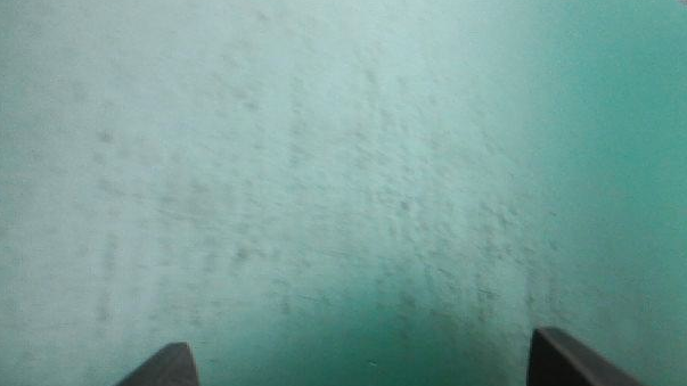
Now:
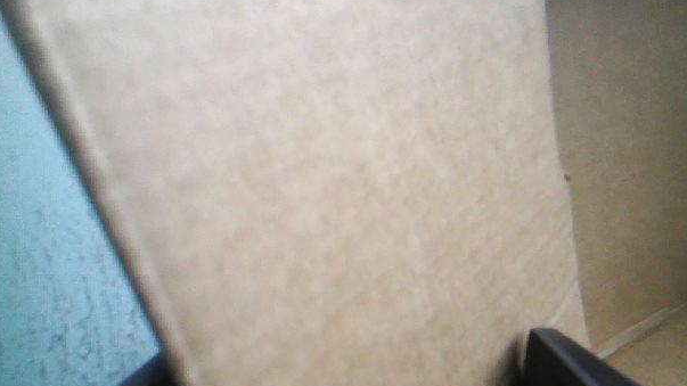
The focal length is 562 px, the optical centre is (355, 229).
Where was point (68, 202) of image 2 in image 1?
[415, 78]
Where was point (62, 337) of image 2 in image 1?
[408, 203]
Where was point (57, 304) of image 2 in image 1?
[406, 172]
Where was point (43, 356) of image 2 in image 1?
[397, 215]
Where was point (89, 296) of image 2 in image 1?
[426, 174]
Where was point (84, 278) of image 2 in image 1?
[423, 156]
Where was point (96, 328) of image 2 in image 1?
[429, 206]
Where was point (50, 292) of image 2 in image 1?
[402, 158]
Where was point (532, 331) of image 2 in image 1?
on the gripper
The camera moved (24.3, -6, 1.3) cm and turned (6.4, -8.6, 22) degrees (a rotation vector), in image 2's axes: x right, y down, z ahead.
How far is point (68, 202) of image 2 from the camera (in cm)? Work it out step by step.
Match in image 1: (415, 78)
Lens distortion: small
Without the rotation = (415, 78) rotated by (-6.4, 8.6, -22) degrees = (448, 113)
Disparity in x = 448 − 68 = 380 px
Pixels from centre = 448 − 355 = 93 px
Depth = (focal length × move right − pixels from centre × move ahead) / disparity = (562 × 24.3 − 93 × 1.3) / 380 = (13656.6 − 120.9) / 380 = 13535.7 / 380 = 35.6 cm
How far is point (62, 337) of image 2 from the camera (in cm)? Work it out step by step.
Match in image 1: (408, 203)
Lens distortion: small
Without the rotation = (408, 203) rotated by (-6.4, 8.6, -22) degrees = (491, 230)
Disparity in x = 491 − 62 = 429 px
Pixels from centre = 491 − 355 = 136 px
Depth = (focal length × move right − pixels from centre × move ahead) / disparity = (562 × 24.3 − 136 × 1.3) / 429 = (13656.6 − 176.8) / 429 = 13479.8 / 429 = 31.4 cm
